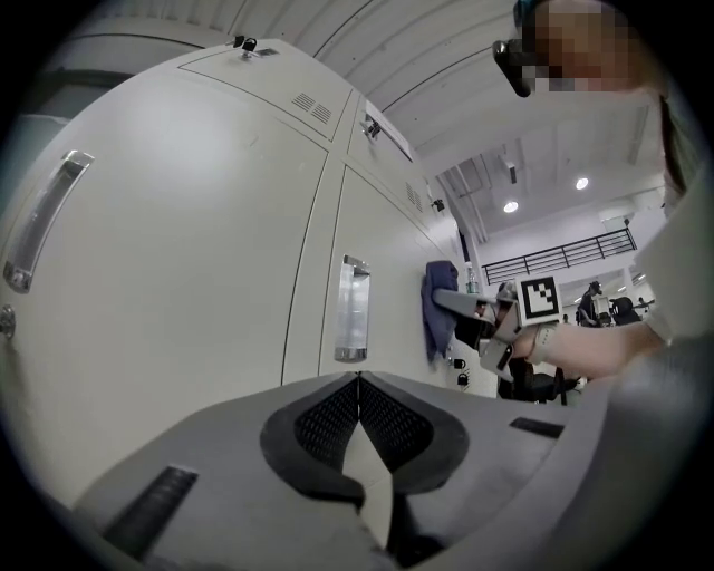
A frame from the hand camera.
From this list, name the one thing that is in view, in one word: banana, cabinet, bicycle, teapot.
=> Cabinet
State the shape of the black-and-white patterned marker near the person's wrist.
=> Roughly square
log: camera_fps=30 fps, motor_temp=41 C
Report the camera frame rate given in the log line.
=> The camera frame rate is 30 fps.
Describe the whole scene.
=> A fisheye view looks past a gripper toward tall, pale cabinets with metal handles. On the right, a person wearing a hand-held gripper device presses a dark blue cloth against a cabinet. Behind them is a bright indoor space with ceiling lights and a black railing on an upper level.
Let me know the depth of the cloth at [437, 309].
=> 10.4 inches
